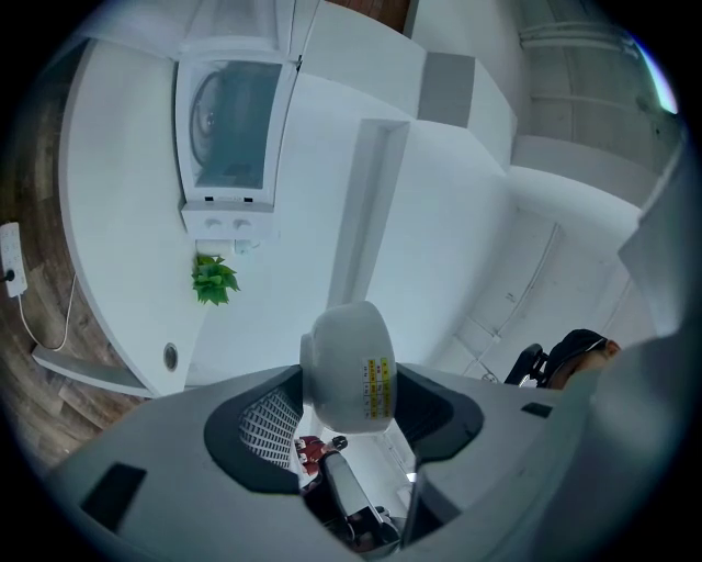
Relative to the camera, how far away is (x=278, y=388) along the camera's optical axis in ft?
0.237

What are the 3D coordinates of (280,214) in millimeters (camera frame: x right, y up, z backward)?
(-295, 285, -645)

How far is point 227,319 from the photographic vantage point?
778 mm

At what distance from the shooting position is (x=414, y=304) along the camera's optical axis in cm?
110.4

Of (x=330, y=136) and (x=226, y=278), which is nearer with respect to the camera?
(x=226, y=278)

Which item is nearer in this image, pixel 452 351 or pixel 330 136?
pixel 330 136

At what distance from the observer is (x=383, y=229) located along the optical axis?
714 millimetres

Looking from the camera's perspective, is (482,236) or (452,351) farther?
(452,351)

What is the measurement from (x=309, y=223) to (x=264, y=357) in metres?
0.941

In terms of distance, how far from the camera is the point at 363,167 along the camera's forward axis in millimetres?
669

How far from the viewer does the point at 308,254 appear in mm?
788

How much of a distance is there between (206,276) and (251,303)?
40.8 centimetres

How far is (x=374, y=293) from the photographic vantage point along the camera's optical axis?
885mm

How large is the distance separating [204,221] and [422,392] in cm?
50.6

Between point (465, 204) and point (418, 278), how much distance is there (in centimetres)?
54.3

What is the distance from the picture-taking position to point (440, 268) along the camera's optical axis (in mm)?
1022

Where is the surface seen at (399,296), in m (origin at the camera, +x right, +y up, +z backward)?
(0.310, -0.096, -0.994)
